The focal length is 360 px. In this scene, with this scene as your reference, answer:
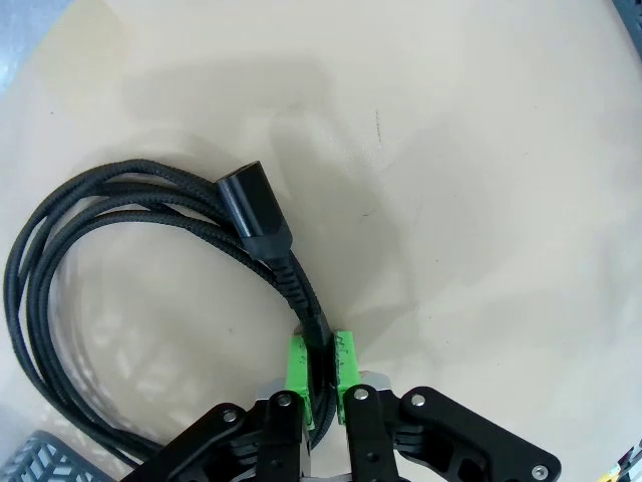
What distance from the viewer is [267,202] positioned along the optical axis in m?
0.114

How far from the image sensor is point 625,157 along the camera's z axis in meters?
0.145

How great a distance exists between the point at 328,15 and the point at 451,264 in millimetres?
114

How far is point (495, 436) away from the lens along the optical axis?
0.274 ft

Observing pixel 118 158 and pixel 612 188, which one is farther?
pixel 612 188

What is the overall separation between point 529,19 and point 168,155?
6.53 inches

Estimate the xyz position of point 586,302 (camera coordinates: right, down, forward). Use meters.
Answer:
(0.155, 0.033, 0.170)

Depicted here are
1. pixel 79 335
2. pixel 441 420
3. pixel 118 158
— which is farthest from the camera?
pixel 79 335

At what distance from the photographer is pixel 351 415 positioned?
0.318 ft

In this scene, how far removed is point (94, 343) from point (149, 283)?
1.95 inches

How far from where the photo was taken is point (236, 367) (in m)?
0.158

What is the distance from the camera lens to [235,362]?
157mm

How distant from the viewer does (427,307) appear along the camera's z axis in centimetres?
15.8

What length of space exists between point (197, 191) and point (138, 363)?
0.299 ft

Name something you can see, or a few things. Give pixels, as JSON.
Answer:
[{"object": "coiled black cable", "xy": [151, 215]}]

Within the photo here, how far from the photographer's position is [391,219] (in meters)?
0.143

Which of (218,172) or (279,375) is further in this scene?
(279,375)

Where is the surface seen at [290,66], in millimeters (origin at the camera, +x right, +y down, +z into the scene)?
(-11, -65, 122)
